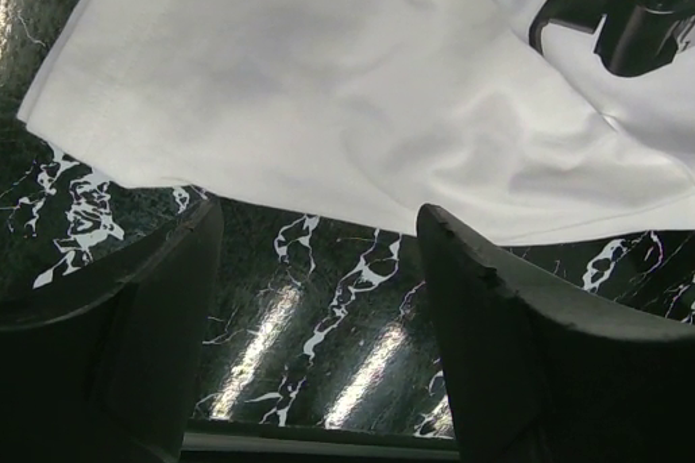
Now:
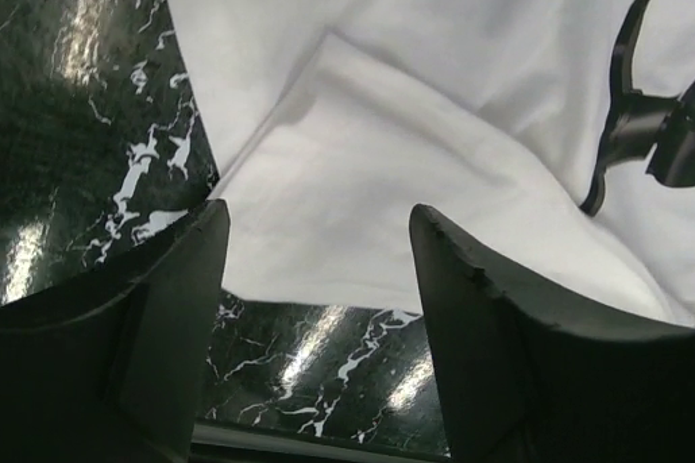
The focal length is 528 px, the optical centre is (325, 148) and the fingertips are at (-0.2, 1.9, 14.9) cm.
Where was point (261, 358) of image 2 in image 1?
[219, 336]
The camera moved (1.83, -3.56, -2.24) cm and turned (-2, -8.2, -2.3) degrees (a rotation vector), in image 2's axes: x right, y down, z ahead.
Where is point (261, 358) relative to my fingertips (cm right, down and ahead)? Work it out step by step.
Match in image 1: (219, 336)
Lens distortion: small
With the camera's turn undone = (219, 336) rotated by (2, 8.2, 2.3) degrees = (290, 309)
Shift in y = 309 − 358 = -49 px
Pixels from centre = 309 − 148 = 161 px
Depth = (focal length × move down − pixels from centre × move ahead) ÷ shift = (528 × (-3.56) − 161 × (-2.24)) ÷ (-49) = (-1879.68 − (-360.64)) ÷ (-49) = -1519.04 ÷ (-49) = 31.0 cm
Right of the camera = (x − centre x) × depth ÷ focal length = (261 − 325) × 31.0 ÷ 528 = -3.8 cm
Down from the camera = (y − centre y) × depth ÷ focal length = (358 − 148) × 31.0 ÷ 528 = 12.3 cm
Offset = (right, down, depth) − fingertips = (-3.8, 12.3, 31.0) − (-0.2, 1.9, 14.9) = (-3.6, 10.4, 16.1) cm
Is that point where the fingertips would close? no
